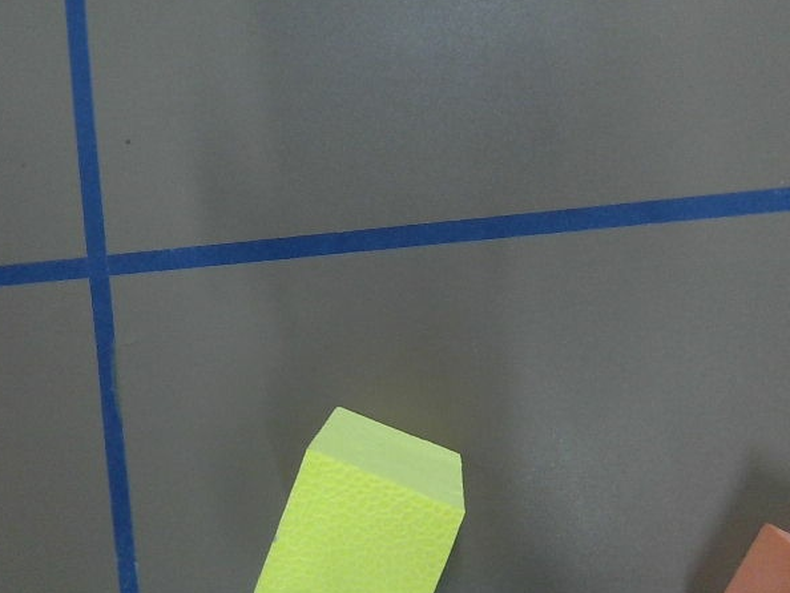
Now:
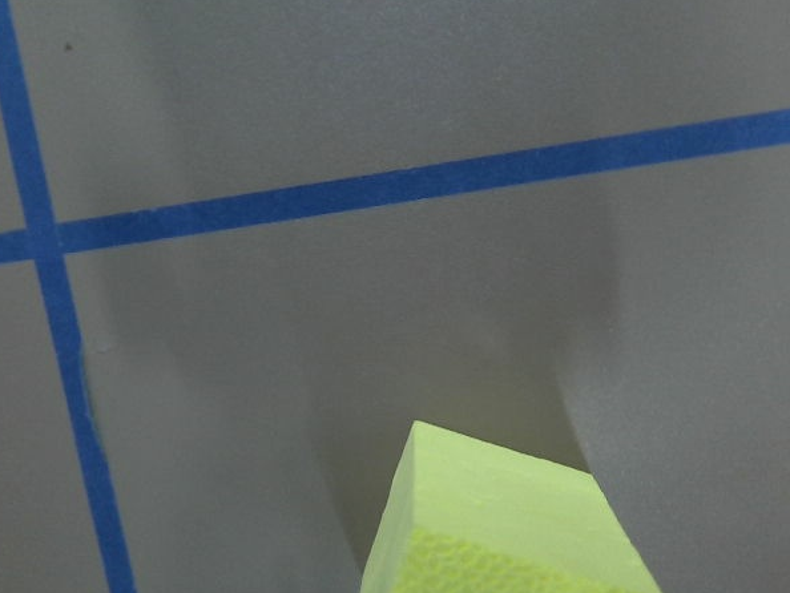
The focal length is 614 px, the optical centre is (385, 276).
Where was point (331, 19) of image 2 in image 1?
[246, 79]
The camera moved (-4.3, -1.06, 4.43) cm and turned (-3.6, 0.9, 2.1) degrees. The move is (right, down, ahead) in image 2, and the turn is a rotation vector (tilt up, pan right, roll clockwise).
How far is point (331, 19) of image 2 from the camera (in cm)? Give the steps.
Match in image 1: (246, 79)
Lens distortion: small
With the camera's turn undone = (246, 79) rotated by (3.6, -0.9, -2.1) degrees = (225, 40)
Disparity in x = 225 − 331 = -106 px
Pixels from centre = 225 − 385 = -160 px
Depth = (focal length × move right − pixels from centre × move ahead) / disparity = (614 × (-4.3) − (-160) × 4.43) / (-106) = (-2640.2 − (-708.8)) / (-106) = -1931.4 / (-106) = 18.2 cm
